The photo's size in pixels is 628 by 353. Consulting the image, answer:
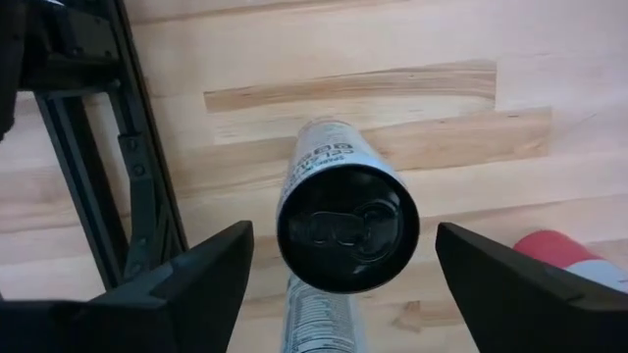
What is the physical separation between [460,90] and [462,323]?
0.754ft

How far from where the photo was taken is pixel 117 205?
27.5cm

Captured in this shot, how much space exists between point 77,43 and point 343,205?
190 mm

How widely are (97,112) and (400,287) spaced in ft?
1.014

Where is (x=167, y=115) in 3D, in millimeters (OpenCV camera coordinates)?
(-121, -52, 256)

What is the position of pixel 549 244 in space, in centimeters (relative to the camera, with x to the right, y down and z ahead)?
(19.7, 5.5, 26.7)

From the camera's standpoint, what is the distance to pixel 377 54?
9.66 inches

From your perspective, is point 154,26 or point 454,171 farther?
point 454,171

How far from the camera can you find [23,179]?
27.0 centimetres

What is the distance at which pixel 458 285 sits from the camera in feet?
0.305

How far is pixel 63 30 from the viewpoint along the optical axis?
17.9 cm

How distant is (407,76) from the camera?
0.251m

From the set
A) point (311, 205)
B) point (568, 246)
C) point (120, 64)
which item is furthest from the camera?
point (568, 246)

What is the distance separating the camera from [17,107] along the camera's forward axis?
253 mm

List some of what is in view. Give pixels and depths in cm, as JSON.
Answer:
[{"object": "upright black-topped can", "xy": [348, 227], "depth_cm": 11.9}]

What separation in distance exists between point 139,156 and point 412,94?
8.60 inches

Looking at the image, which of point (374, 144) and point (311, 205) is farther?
point (374, 144)

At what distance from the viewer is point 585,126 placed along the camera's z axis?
26.4cm
